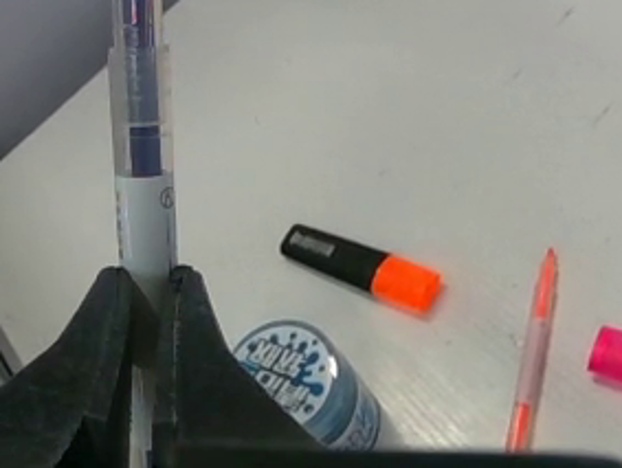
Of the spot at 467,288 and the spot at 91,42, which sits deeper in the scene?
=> the spot at 91,42
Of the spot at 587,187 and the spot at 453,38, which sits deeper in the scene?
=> the spot at 453,38
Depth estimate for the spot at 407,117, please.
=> about 592 millimeters
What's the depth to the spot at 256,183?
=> about 609 millimeters
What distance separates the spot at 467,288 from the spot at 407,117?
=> about 137 millimeters
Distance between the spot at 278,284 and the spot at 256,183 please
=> about 86 millimeters
